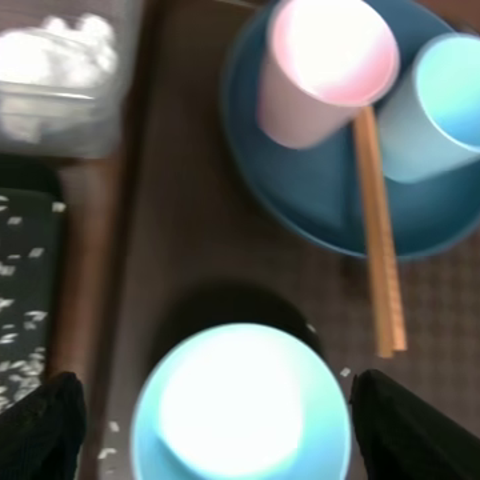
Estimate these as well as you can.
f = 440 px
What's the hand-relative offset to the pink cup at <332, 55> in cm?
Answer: right 7 centimetres, up 6 centimetres, forward 21 centimetres
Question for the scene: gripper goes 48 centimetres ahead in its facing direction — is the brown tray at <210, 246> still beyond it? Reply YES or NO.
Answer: NO
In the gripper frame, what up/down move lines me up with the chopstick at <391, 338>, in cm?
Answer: down 8 centimetres
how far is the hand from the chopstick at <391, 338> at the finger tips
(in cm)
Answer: approx. 17 centimetres
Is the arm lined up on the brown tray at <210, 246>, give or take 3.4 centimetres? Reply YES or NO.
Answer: NO
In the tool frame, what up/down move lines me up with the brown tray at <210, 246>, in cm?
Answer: down 6 centimetres
